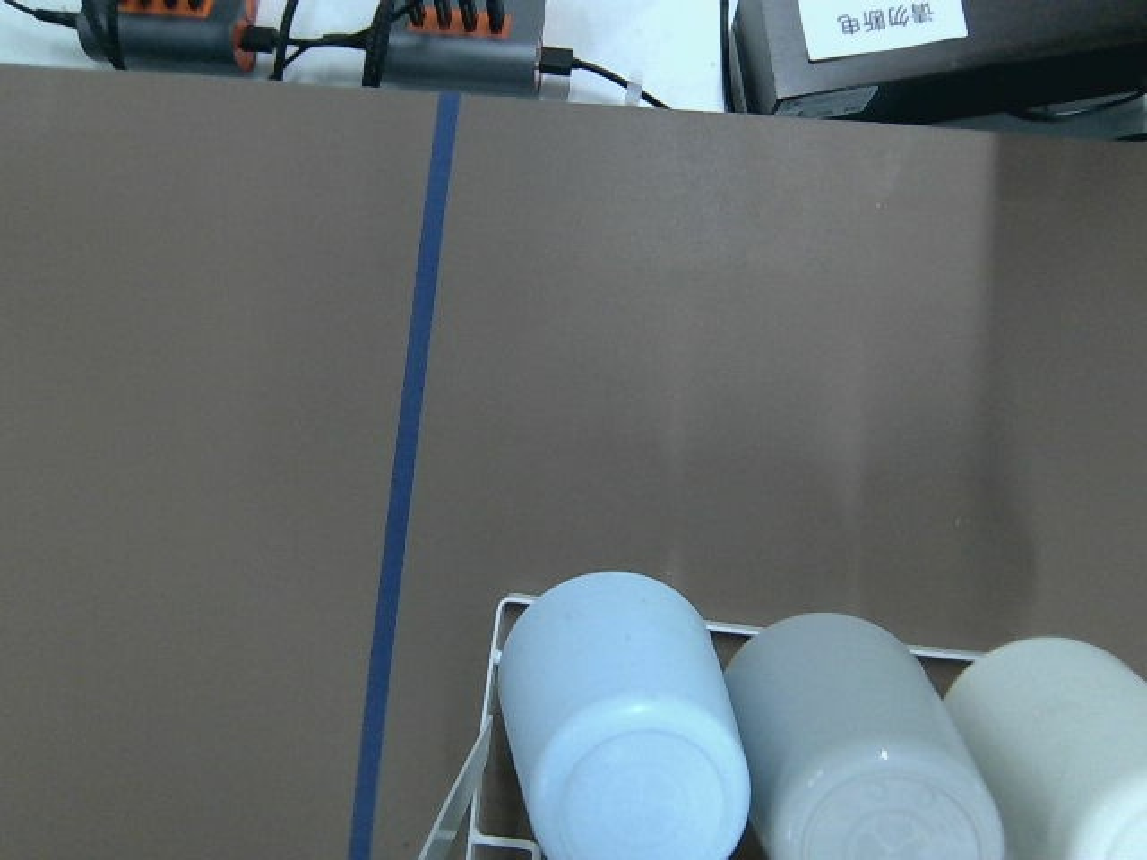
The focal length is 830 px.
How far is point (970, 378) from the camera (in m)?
0.369
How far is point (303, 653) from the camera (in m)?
0.376
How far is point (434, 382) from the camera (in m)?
0.381
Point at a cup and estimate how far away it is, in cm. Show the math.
Location: (628, 751)
Opposite edges: (511, 753), (729, 699)
Size in pixels = √((729 - 511)² + (753 - 699)²) = 225 px
Physical size ≈ 6.1 cm
Depth = focal length × physical size / size in pixels = 830 × 6.1 / 225 = 22.5 cm
